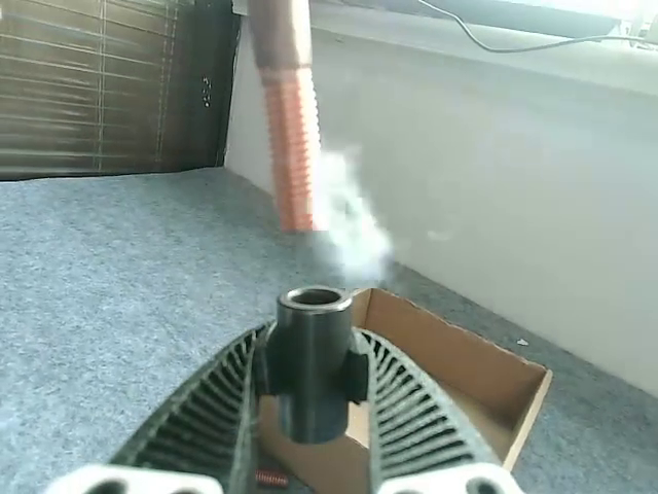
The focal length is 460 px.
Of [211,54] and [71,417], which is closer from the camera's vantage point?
[71,417]

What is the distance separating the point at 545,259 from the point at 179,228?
0.395 m

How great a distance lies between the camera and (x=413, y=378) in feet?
0.331

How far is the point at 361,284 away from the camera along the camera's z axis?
1.641ft

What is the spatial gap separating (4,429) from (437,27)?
466 mm

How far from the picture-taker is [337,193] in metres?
0.620

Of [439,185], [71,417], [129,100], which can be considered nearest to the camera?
[71,417]

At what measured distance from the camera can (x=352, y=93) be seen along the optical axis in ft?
1.882

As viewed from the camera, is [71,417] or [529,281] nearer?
[71,417]

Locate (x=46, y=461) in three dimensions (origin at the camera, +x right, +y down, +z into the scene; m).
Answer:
(-0.153, 0.112, 0.241)

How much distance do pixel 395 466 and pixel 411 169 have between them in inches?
18.89

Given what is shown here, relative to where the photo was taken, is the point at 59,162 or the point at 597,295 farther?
the point at 59,162

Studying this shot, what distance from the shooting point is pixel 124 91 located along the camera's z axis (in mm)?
632

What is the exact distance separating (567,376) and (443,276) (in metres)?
0.166

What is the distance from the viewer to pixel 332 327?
10.7 centimetres

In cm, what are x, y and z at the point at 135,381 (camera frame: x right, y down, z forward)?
(-13.5, 8.8, 30.5)

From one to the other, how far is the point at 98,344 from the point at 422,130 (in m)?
0.380

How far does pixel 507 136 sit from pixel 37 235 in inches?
18.52

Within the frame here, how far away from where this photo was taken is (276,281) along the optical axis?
0.467 metres

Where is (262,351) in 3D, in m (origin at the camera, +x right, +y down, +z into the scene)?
(-0.019, 0.025, 0.111)

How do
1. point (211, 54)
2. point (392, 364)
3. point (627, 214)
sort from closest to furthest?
1. point (392, 364)
2. point (627, 214)
3. point (211, 54)

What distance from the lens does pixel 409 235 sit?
0.555 metres

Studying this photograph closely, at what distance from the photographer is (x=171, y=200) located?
61.2 centimetres
